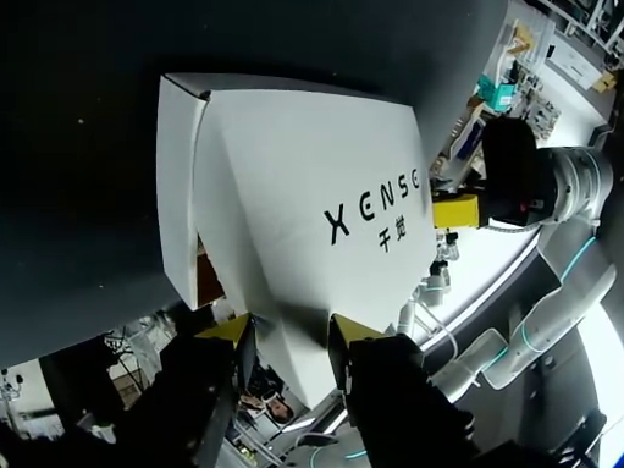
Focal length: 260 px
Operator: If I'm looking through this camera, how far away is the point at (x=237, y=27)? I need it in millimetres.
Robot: 90mm
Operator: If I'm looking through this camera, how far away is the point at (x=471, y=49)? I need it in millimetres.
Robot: 316mm
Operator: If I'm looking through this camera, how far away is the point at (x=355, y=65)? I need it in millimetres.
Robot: 167mm
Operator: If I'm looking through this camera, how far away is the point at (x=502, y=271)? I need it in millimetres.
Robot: 3843mm
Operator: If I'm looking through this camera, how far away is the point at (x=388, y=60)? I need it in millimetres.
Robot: 189mm
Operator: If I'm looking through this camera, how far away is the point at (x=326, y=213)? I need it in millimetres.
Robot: 113mm
